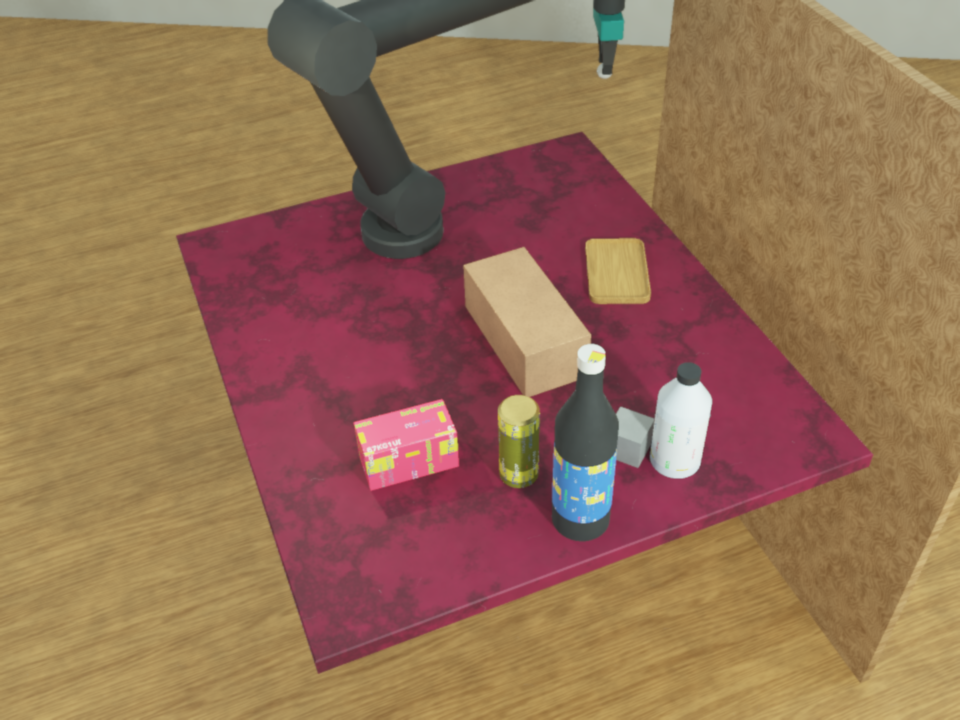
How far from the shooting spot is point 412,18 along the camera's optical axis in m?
1.500

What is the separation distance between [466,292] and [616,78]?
7.414 feet

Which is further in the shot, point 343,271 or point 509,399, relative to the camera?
point 343,271

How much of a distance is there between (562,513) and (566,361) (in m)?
0.270

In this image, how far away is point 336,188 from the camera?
10.533 ft

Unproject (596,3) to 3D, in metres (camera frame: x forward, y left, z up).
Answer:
(1.824, -0.207, 0.633)

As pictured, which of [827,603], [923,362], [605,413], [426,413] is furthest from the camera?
[827,603]

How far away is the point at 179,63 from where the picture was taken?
3.805 m

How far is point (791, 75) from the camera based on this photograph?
1640 millimetres

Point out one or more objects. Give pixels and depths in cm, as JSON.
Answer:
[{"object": "tray", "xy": [617, 271], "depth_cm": 169.9}]

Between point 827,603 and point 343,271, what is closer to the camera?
point 343,271

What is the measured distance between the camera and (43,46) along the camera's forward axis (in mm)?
3929

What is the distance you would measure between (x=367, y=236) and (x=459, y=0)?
0.416 m

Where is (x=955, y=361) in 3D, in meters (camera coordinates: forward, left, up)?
(1.476, -0.683, -0.002)

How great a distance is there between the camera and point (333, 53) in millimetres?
1412

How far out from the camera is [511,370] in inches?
60.08

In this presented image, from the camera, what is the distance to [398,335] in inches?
63.34

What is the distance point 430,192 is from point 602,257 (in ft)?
1.007
